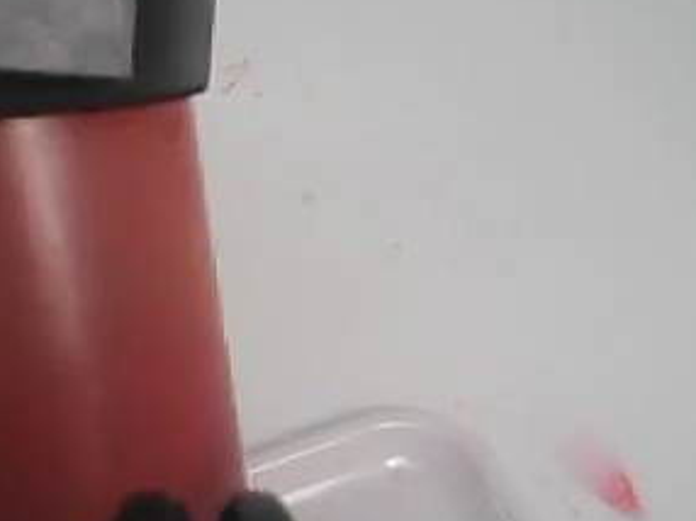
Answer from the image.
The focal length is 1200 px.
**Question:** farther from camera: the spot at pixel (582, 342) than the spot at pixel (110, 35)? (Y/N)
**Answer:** Y

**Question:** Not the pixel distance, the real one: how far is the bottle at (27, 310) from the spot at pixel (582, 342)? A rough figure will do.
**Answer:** 12 inches

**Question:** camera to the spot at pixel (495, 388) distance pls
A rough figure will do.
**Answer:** 17 inches

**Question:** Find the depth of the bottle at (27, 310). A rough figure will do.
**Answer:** 6 inches

